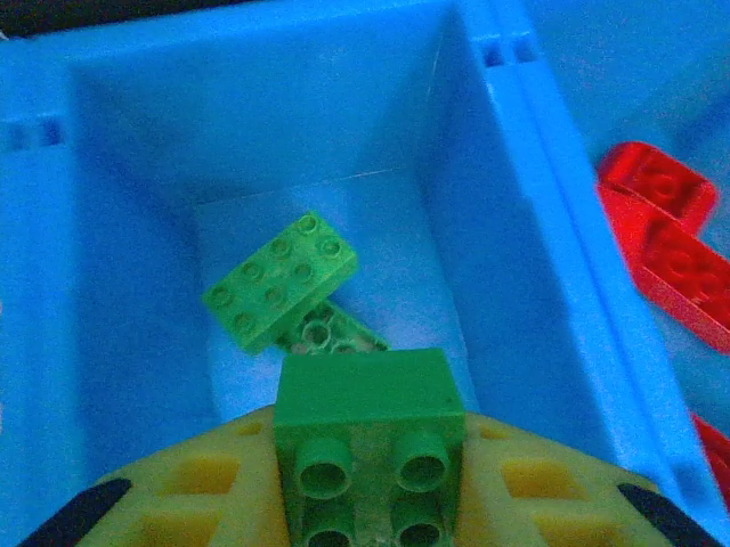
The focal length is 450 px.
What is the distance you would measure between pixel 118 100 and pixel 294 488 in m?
0.150

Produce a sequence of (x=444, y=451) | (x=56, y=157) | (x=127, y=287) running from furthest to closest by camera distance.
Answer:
(x=127, y=287) > (x=56, y=157) > (x=444, y=451)

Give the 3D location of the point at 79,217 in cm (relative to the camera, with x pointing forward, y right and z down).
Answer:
(12.9, -8.4, -1.6)

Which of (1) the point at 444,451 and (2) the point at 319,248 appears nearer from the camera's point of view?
(1) the point at 444,451

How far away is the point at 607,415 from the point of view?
0.367 feet

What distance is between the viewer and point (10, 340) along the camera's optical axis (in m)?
0.116

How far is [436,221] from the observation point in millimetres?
228

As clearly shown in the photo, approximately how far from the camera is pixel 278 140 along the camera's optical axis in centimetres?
20.5

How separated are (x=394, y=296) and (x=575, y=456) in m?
0.162

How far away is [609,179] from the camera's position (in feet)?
0.768

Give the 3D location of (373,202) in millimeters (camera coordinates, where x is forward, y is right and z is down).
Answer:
(244, 5, -39)

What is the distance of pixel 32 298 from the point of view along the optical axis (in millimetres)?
119

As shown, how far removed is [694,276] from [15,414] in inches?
10.69

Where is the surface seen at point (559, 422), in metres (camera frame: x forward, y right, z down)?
(0.136, 0.060, 0.046)

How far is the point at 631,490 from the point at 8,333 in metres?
0.143

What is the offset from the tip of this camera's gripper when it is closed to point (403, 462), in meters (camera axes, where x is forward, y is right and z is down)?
(-0.023, 0.005, -0.004)

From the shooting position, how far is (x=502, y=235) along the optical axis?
0.153 metres

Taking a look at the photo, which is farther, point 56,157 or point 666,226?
point 666,226

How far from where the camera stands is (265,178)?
0.231 meters

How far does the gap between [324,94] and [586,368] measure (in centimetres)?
14.1

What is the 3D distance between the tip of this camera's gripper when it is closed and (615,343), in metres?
0.071

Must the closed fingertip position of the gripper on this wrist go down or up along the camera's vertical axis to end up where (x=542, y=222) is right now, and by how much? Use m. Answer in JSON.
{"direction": "up", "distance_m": 0.049}

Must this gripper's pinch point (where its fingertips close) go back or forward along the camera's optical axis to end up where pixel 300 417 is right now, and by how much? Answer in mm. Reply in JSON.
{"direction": "back", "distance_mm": 21}

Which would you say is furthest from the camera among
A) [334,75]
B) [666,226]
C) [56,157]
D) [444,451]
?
[666,226]

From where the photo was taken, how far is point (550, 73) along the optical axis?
0.463 ft

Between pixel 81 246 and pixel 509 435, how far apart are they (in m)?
0.125

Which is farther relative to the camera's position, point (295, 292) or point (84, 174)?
point (295, 292)
